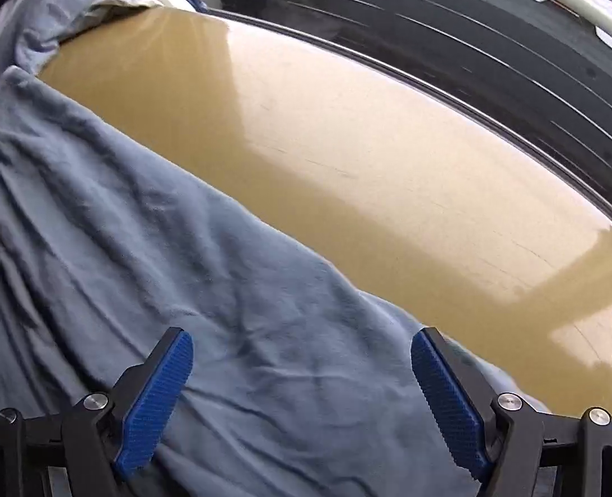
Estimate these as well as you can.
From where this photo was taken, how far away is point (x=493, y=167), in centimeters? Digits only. 17.0
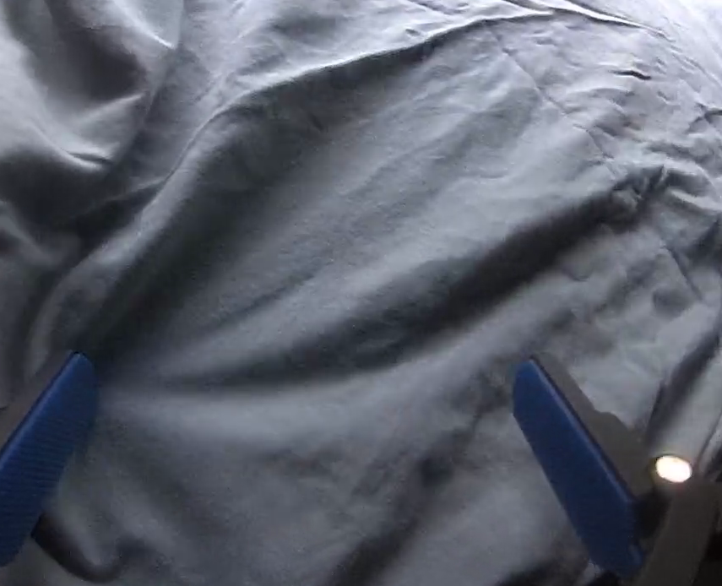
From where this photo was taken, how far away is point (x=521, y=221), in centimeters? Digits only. 13.9
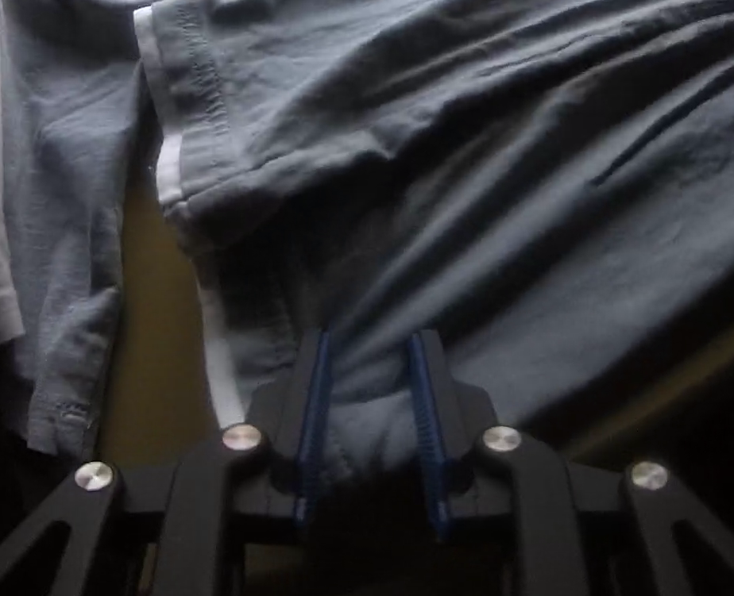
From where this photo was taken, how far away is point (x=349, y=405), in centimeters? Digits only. 12.4
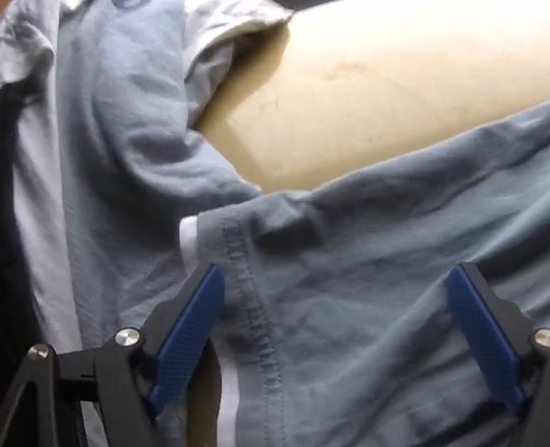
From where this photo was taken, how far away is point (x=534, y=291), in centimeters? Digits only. 9.7
